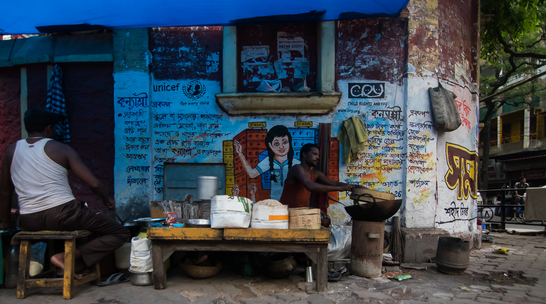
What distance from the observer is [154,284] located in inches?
140

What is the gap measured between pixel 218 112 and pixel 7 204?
3.00 meters

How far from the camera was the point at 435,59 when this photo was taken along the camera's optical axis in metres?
5.28

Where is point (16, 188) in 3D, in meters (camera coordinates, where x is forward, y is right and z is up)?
(3.37, -2.74, -0.39)

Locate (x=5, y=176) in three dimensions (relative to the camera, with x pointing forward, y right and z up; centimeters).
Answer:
(347, -295, -27)

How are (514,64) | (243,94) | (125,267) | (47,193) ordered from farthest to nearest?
(514,64), (243,94), (125,267), (47,193)

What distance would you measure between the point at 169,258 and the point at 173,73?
2.99 m

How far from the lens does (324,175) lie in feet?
15.2

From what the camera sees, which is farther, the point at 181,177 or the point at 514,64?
the point at 514,64

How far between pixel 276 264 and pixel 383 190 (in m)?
2.31

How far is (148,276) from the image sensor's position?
3695mm

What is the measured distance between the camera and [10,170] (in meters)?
3.44

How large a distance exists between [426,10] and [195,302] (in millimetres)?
5504

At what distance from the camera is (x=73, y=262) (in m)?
3.35

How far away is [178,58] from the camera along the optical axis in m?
5.38

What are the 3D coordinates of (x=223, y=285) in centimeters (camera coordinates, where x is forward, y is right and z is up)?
(370, -59, -157)

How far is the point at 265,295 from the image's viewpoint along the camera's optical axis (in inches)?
134

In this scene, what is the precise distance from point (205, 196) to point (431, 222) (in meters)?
3.65

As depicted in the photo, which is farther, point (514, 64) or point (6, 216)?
point (514, 64)

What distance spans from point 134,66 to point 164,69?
486 mm

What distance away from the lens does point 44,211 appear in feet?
11.0

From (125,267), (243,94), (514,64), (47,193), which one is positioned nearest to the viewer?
(47,193)

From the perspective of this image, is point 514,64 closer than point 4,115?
No
